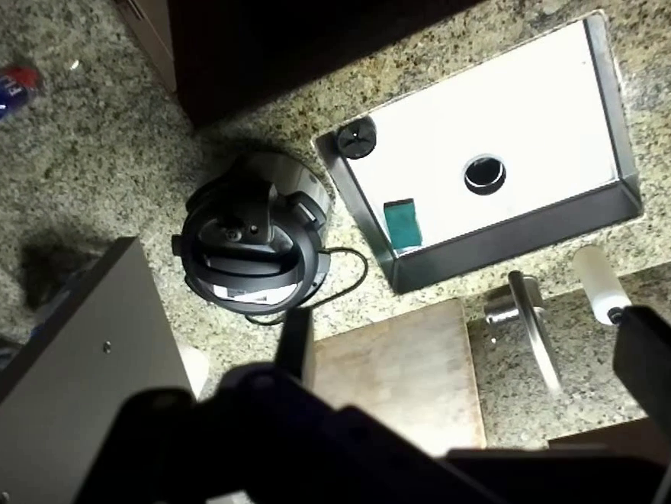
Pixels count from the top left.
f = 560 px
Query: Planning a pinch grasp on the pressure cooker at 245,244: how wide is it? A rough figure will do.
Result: 28 cm
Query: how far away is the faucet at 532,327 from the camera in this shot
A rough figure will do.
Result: 83 cm
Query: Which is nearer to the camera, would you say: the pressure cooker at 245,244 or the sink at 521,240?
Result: the pressure cooker
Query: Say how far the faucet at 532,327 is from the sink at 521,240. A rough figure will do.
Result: 40 cm
